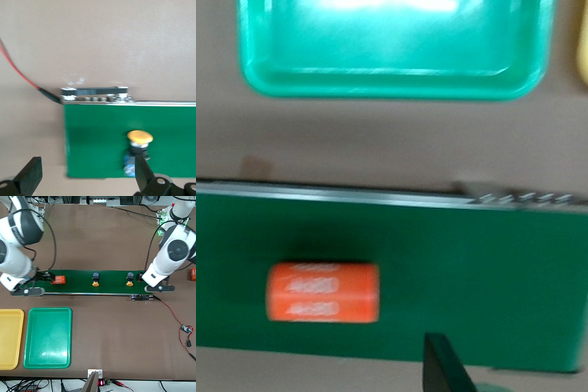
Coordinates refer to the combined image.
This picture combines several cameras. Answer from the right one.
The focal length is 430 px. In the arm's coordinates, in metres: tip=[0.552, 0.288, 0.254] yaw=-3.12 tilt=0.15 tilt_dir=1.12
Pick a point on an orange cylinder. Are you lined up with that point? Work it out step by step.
Orange cylinder: at (322, 293)
Where the gripper would land: (330, 203)
Offset right in the image ~ -0.004 m
Offset up in the image ~ -0.052 m
Image right, in the arm's axes = (cos(yaw), sin(yaw)) = (cos(-3.12), sin(-3.12)) = (-1.000, -0.022)
Image up, in the arm's axes = (-sin(yaw), cos(yaw)) = (0.022, -1.000)
Move = offset right * image right + offset up * image up = -0.004 * (-1.000, -0.022) + (-0.052) * (0.022, -1.000) = (0.003, 0.052) m
Target = tip + move = (0.552, 0.288) + (0.003, 0.052) = (0.555, 0.340) m
Length of the move = sqrt(0.003**2 + 0.052**2) = 0.052 m
Lined up (within 0.02 m)? 0.052 >= 0.02, so no
